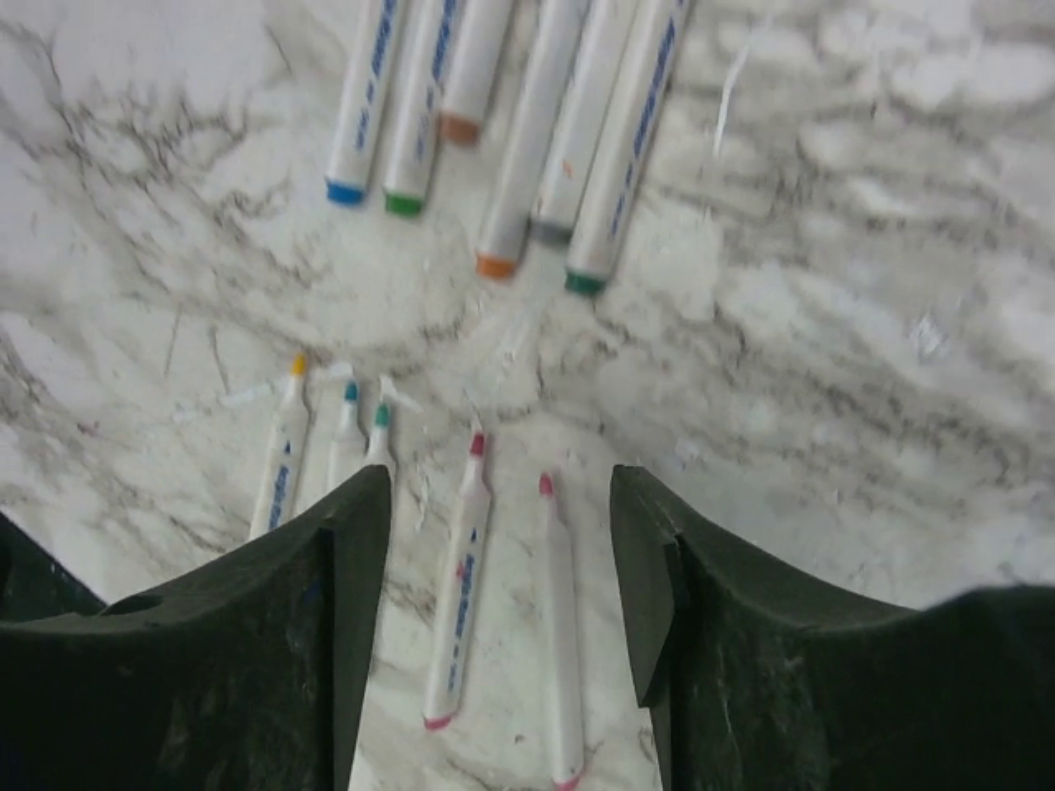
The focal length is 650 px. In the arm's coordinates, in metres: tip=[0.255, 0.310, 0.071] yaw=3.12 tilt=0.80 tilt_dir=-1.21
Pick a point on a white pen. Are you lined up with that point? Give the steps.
White pen: at (548, 73)
Spot straight below the gripper: (570, 431)
Offset right in the picture ≈ -0.003 m
Offset up in the picture ≈ 0.101 m
Picture right, in the arm's axes = (cos(yaw), sin(yaw)) = (cos(3.12), sin(3.12)) = (-1.000, 0.022)
Picture up, in the arm's axes = (-sin(yaw), cos(yaw)) = (-0.022, -1.000)
Move = offset right × picture right + offset up × picture up = -0.003 × (-1.000, 0.022) + 0.101 × (-0.022, -1.000) = (0.001, -0.101) m
New position = tip + move = (0.255, 0.310) + (0.001, -0.101) = (0.256, 0.209) m
Distance to move = √(0.001² + (-0.101)²) = 0.101 m
Lined up (within 0.02 m)? 0.101 ≥ 0.02, so no
